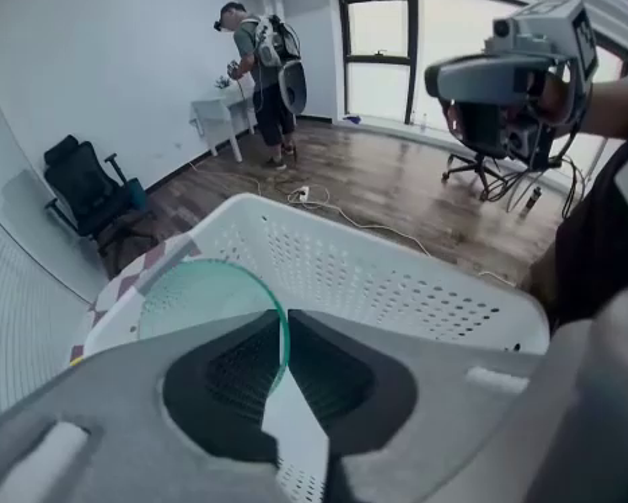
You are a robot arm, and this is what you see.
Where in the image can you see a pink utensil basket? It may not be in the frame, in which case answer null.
null

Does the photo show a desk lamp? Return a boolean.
false

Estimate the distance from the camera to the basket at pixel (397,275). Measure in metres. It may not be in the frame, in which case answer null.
0.22 metres

